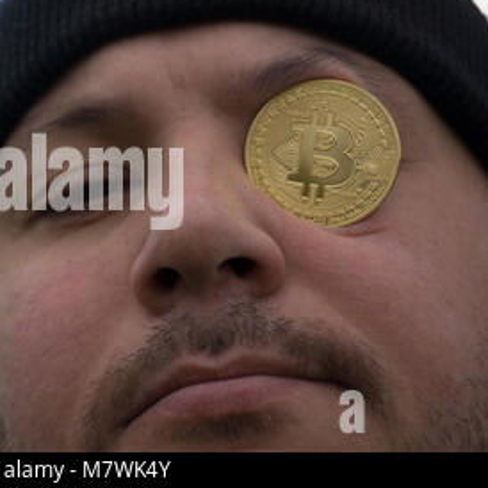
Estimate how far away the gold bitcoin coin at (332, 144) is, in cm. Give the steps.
Opposite edges: (244, 153), (401, 153)
Real size ≈ 3.8 cm
Size in the image = 401 − 244 = 157 px
Focal length ≈ 1560 px
Distance from the camera = focal length × real size / size in the image = 1560 × 3.8 / 157 = 37.8 cm
